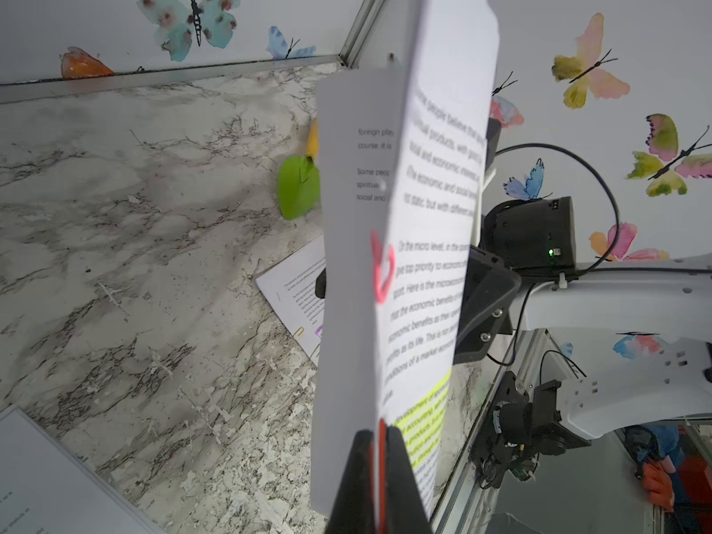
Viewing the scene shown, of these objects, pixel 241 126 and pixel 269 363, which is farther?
pixel 241 126

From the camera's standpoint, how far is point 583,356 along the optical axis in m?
0.71

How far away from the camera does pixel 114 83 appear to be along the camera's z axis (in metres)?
0.42

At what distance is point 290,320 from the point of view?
416mm

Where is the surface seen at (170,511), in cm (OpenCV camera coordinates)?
(-17.9, 22.2, 29.2)

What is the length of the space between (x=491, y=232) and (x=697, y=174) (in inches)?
18.87

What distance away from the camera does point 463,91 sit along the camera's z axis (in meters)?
0.10

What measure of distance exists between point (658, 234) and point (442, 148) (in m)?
0.68

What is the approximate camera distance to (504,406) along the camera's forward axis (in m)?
0.53

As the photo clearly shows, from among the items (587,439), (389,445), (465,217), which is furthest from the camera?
(587,439)

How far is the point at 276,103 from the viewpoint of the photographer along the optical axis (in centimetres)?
55.3

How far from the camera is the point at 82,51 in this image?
0.40 meters

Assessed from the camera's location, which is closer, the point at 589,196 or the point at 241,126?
the point at 241,126

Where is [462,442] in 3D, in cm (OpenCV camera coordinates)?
(18.0, 27.7, 49.3)

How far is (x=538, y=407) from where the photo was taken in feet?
1.48

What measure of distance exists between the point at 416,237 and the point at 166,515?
14.32 inches

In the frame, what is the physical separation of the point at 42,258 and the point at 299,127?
1.313 ft

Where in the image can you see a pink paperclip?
[382, 273]
